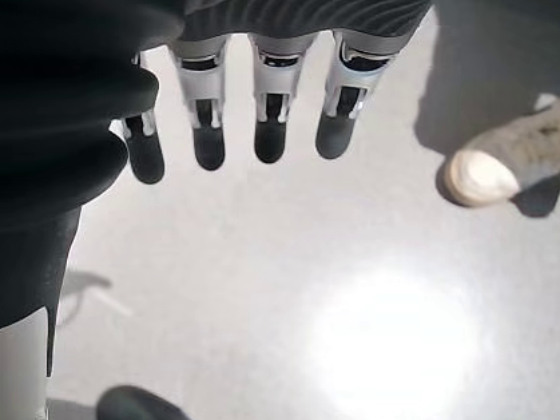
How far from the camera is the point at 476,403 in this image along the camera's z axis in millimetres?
583

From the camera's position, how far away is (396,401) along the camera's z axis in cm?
57.4

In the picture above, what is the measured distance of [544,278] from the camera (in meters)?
0.642

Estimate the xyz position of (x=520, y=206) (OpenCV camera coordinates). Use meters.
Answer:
(0.366, -0.004, 0.669)

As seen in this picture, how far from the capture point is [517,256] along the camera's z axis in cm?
64.7

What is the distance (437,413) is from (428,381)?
41mm

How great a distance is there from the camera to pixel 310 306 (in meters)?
0.601

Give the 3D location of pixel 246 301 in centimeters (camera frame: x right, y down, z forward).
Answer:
(-5.0, 13.4, 59.5)

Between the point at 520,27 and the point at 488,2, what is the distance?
0.234 ft

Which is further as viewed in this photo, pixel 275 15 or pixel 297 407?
pixel 297 407

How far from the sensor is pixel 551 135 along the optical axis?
23.02 inches

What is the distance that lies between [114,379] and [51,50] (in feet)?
1.980

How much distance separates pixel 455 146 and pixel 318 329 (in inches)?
14.38

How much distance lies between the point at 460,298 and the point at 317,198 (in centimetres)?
25.1

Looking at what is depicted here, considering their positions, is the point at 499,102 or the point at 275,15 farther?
the point at 499,102

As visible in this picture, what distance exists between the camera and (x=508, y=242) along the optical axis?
0.652m

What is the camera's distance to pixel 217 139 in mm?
143

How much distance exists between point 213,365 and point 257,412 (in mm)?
86

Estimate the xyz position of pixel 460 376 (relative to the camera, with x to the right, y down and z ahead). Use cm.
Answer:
(24.7, 23.1, 59.1)

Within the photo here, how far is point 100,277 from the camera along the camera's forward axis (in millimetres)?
588
